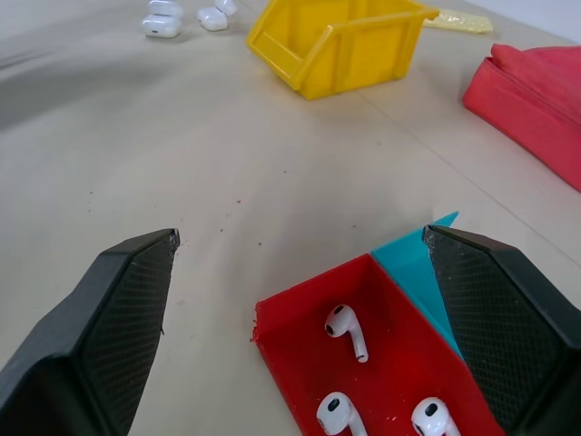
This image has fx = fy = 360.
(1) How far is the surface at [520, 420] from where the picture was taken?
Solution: roughly 6.4 cm
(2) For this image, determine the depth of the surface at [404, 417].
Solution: roughly 17.8 cm
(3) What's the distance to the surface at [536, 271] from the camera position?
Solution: roughly 7.0 cm
